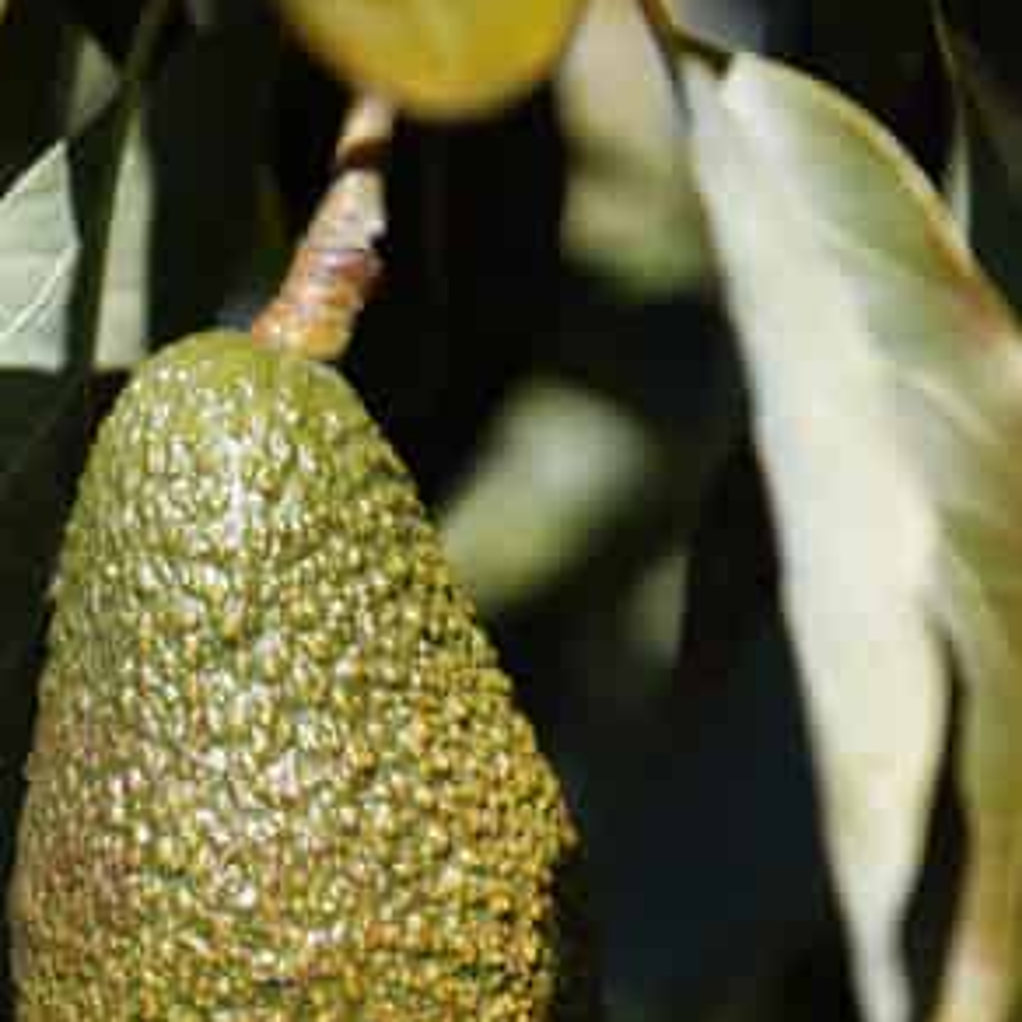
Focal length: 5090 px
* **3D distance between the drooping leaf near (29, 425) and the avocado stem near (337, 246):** 0.04 meters
